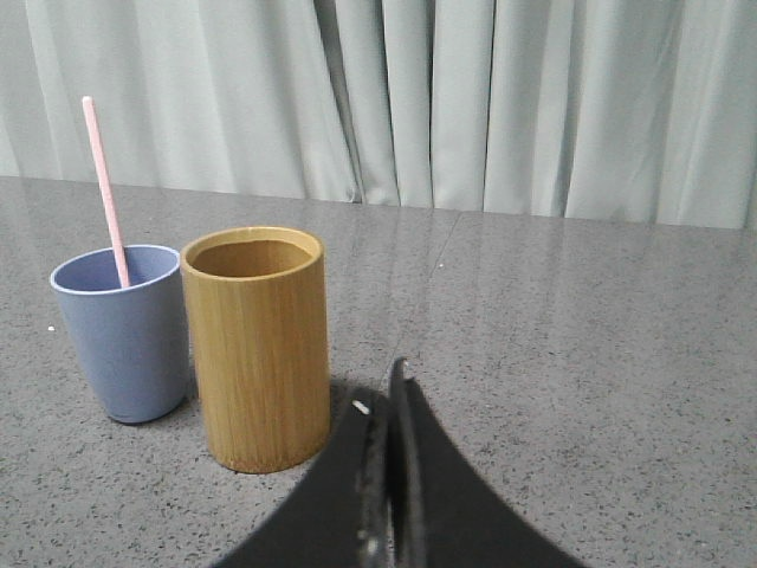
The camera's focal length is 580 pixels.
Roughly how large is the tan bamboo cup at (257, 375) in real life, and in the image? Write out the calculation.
Actual span ~ 15.2 cm
Endpoints: (251, 227), (262, 473)
Span in the image = sqrt((262 - 251)**2 + (473 - 227)**2) = 246 px
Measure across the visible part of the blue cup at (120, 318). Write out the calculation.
Actual span ~ 12.0 cm
Endpoints: (112, 249), (133, 423)
Span in the image = sqrt((133 - 112)**2 + (423 - 249)**2) = 175 px
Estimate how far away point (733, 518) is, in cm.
31.8
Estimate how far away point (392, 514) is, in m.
0.10
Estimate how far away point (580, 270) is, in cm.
62.8
